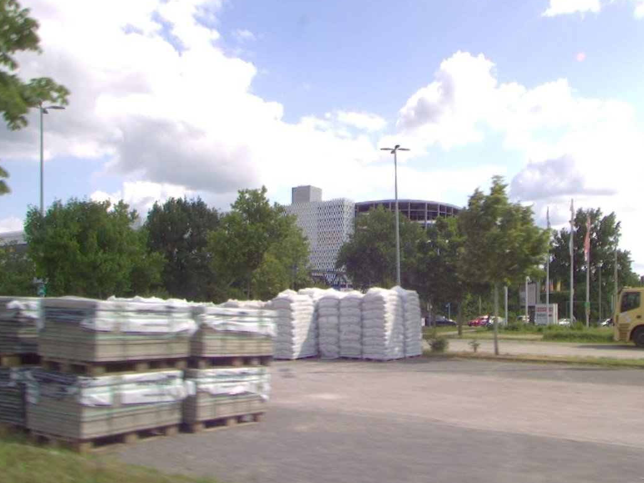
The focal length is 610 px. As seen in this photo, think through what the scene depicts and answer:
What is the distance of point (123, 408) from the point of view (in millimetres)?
6078

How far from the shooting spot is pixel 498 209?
1927cm

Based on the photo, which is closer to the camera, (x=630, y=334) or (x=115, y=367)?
(x=115, y=367)

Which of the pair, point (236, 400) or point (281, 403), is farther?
point (281, 403)

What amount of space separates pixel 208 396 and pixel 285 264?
60.5 feet

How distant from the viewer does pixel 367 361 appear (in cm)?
1863

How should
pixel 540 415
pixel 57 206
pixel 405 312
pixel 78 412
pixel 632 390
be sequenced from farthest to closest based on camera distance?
pixel 57 206
pixel 405 312
pixel 632 390
pixel 540 415
pixel 78 412

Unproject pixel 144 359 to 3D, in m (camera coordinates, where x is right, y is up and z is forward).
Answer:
(-1.80, -1.17, 6.31)

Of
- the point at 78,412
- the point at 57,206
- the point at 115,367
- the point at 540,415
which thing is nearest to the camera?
the point at 78,412

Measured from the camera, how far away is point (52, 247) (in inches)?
1241

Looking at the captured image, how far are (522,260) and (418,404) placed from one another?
10.9 metres

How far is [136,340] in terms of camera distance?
623 cm

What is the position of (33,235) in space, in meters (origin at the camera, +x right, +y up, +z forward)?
(-14.57, 0.20, 32.26)

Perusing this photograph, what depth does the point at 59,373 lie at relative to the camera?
19.8 ft

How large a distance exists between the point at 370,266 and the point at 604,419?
58834 millimetres

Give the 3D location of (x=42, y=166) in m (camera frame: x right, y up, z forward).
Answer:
(-15.60, 3.97, 36.06)

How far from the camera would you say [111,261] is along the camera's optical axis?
32.9 meters

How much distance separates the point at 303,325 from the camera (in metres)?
19.2

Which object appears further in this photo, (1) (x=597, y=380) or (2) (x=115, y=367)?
(1) (x=597, y=380)

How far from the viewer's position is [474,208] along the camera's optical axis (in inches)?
772

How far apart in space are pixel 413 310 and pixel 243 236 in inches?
1818

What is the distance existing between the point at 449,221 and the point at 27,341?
114 ft

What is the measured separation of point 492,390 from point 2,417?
28.1 ft
